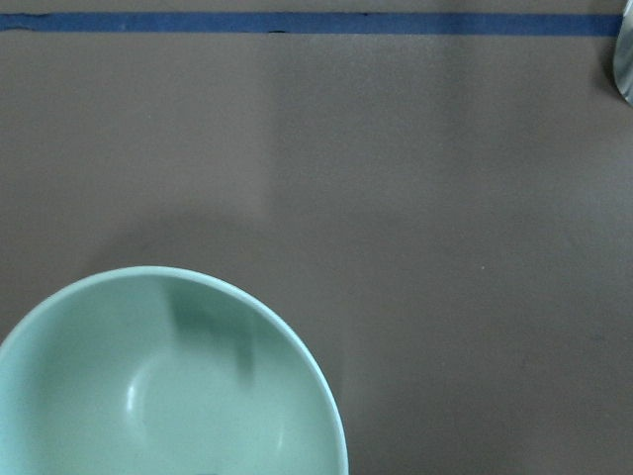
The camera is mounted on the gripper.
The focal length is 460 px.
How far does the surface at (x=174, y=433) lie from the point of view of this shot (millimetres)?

204 millimetres.

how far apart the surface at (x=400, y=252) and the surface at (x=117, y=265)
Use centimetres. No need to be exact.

13 centimetres.

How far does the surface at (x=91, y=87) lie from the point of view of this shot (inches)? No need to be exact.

9 inches.

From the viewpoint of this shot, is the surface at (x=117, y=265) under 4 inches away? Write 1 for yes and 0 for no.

0

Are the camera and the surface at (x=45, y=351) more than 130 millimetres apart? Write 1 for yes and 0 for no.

1

